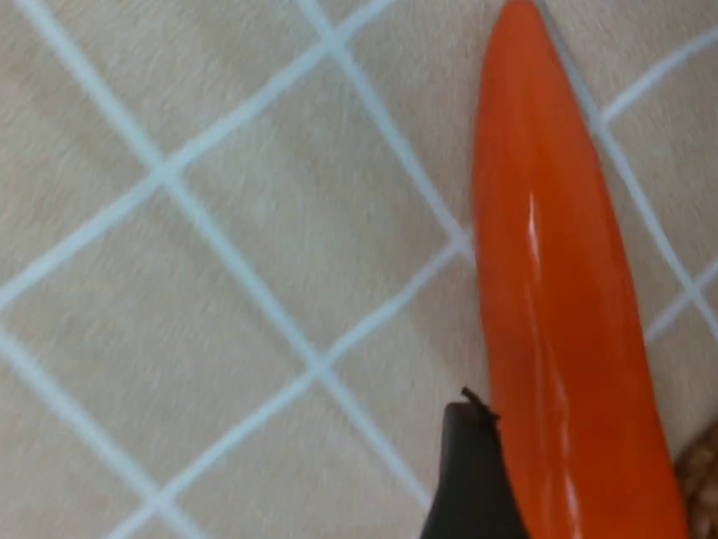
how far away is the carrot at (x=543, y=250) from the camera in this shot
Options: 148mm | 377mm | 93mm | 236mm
148mm
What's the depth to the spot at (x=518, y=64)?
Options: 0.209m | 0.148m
0.148m
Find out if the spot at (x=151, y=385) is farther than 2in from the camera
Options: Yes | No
Yes
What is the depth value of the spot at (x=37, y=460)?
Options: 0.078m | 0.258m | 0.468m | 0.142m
0.142m
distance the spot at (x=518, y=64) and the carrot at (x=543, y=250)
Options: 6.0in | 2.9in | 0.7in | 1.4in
1.4in
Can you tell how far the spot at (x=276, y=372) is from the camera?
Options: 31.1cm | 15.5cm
15.5cm
